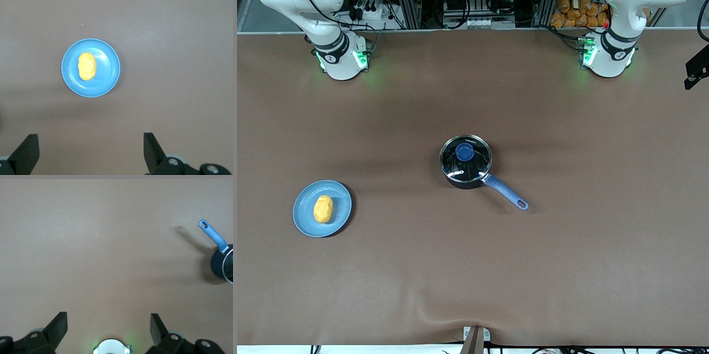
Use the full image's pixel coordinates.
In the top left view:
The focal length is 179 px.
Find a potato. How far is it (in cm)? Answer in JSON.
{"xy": [88, 66], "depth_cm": 56.2}
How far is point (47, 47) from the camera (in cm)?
62.4
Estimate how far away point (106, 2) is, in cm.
60.5
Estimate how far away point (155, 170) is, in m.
0.099
